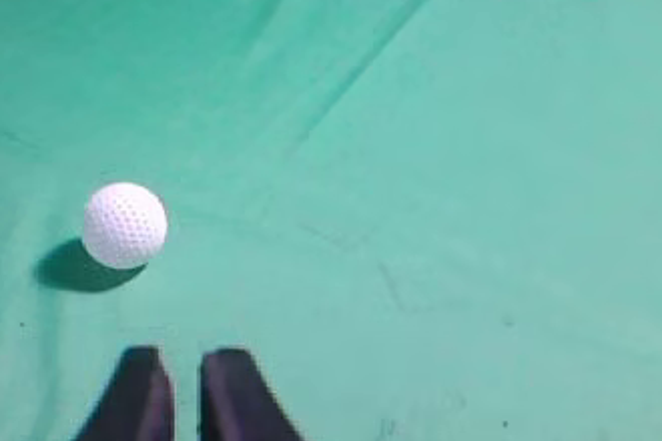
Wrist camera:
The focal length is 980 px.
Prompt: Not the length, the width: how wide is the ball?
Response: approximately 0.038 meters

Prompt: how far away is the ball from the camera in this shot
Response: approximately 0.445 meters

